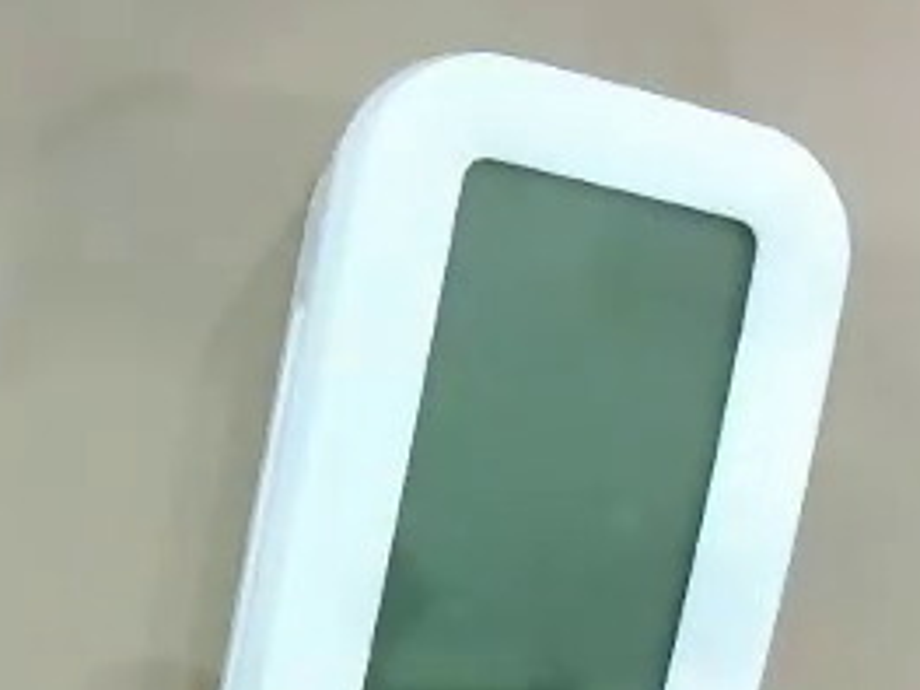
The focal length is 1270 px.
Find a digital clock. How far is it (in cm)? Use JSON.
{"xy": [533, 558], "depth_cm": 16.1}
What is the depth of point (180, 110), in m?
0.192
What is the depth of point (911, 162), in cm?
20.4
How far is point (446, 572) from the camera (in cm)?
16.0
